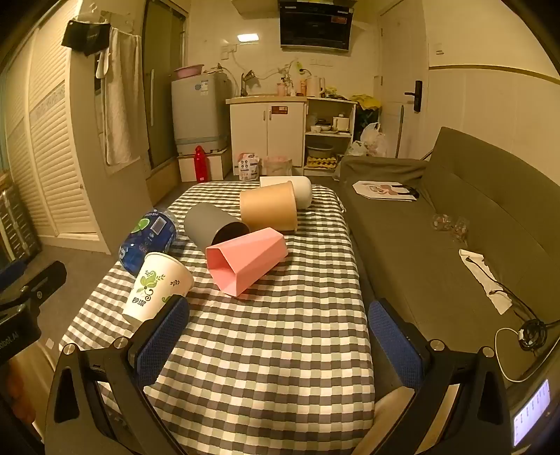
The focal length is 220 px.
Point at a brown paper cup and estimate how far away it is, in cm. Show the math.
Location: (269, 206)
Edge pixels: (241, 211), (296, 205)
Size in pixels = √((296 − 241)² + (211 − 205)²) = 55 px
Physical size ≈ 8.8 cm
Depth = focal length × physical size / size in pixels = 220 × 8.8 / 55 = 35.2 cm
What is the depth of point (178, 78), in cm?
151.1
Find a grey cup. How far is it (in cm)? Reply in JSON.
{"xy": [207, 225], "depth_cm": 28.8}
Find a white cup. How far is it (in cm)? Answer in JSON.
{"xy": [162, 278], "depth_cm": 20.2}
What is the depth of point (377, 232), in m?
0.75
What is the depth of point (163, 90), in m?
1.43
